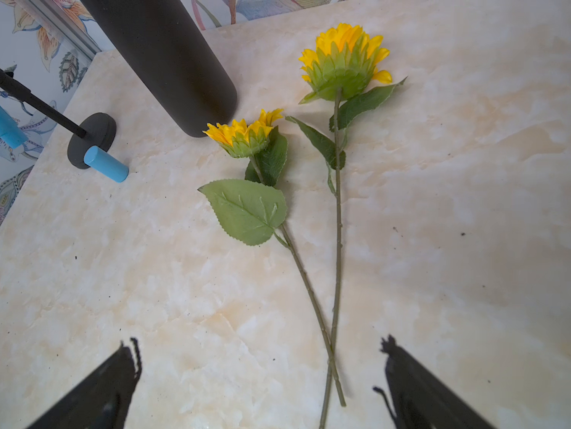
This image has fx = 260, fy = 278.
The distance from the fingertips to the bare stem seen at (337, 148) is 22.3 cm.
Along the tool axis, the short blue cylinder seen at (98, 158) sits beyond the tool tip by 31.5 cm.
Aligning the claw with the sunflower seen at (342, 62) in the gripper frame takes 8.1 cm right and 10.5 cm up.
Seen from the wrist camera, the short blue cylinder seen at (98, 158) is offset from the fingertips by 24.3 cm left.
